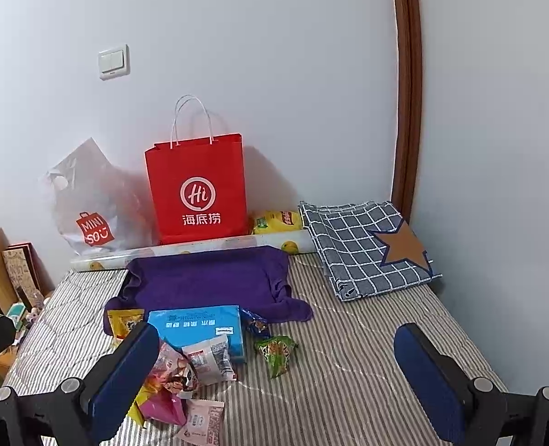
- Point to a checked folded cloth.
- (367, 247)
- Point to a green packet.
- (278, 350)
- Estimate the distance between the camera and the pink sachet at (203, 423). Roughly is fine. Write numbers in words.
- twenty-eight centimetres
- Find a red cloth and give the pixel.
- not in this picture
